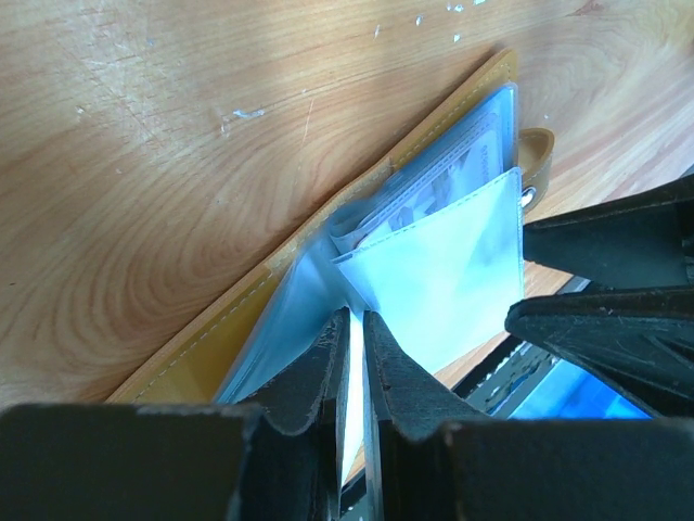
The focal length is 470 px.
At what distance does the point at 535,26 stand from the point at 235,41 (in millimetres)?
113

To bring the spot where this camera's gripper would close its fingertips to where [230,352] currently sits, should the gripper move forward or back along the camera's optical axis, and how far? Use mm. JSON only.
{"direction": "back", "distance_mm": 28}

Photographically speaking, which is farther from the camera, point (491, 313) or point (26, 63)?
point (491, 313)

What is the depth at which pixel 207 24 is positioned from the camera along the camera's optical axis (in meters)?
0.082

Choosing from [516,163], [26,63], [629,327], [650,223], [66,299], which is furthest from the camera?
[516,163]

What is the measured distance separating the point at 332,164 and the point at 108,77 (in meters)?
0.056

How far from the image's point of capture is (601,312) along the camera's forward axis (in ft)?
0.395

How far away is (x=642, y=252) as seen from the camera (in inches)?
5.85

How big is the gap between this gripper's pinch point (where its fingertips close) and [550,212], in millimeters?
155

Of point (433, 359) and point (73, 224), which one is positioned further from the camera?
point (433, 359)

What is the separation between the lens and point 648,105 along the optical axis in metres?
0.284

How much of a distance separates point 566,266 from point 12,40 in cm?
15.9

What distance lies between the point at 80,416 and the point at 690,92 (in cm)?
43.5

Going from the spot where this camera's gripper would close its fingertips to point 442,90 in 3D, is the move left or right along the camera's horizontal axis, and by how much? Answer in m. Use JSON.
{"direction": "right", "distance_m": 0.025}

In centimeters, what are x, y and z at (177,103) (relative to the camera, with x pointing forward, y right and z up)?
(8.5, -3.1, 2.8)

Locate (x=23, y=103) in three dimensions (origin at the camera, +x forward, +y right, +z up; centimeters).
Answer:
(7.0, -4.8, 2.3)

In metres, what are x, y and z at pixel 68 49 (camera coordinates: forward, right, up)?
(0.070, -0.041, 0.031)

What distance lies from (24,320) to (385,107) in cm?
9.3

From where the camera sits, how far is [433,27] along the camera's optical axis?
12.1 centimetres

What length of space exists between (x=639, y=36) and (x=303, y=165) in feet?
0.669

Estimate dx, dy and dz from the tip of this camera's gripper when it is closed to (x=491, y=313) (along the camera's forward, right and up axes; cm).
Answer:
(1.8, 4.9, 0.0)

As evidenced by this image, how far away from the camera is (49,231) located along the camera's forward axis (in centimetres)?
8.1

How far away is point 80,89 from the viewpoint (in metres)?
0.074

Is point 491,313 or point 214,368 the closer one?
point 214,368

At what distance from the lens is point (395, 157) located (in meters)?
0.129

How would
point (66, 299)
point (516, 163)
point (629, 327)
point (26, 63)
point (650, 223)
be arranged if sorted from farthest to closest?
point (516, 163), point (650, 223), point (629, 327), point (66, 299), point (26, 63)

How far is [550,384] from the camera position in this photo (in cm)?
53.2
